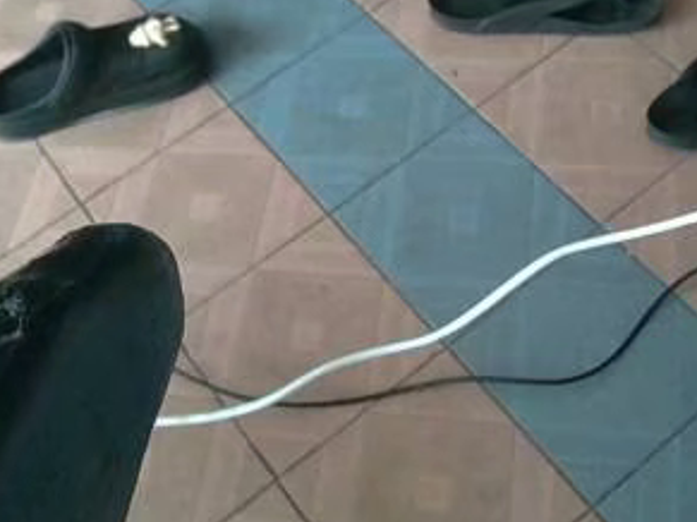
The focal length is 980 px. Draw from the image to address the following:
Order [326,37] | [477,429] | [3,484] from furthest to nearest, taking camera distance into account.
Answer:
[326,37]
[477,429]
[3,484]

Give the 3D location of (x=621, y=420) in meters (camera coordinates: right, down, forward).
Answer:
(0.243, 0.142, 0.847)

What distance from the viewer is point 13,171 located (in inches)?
44.28

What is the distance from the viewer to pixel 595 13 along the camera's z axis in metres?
1.019

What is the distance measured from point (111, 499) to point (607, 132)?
0.946 m

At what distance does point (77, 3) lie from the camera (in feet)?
3.997

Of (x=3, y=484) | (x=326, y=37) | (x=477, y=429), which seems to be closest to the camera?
(x=3, y=484)

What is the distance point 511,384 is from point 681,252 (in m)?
0.208

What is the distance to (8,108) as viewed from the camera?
1126mm

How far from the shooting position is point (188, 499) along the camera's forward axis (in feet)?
2.929

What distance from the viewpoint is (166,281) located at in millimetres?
100

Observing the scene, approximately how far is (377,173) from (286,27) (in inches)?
9.13

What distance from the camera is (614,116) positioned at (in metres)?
0.981

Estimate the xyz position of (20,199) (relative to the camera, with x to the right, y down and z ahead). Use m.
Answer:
(-0.362, -0.068, 1.106)

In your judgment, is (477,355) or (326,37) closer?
(477,355)

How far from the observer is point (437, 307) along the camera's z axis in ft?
3.046

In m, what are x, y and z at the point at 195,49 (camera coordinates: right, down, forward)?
(-0.169, -0.236, 1.090)

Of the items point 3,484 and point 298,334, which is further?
point 298,334

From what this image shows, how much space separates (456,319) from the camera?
91.7 cm

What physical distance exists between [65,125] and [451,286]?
0.486 m

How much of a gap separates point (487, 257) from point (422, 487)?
0.230m

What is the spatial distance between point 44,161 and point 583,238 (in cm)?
60.9
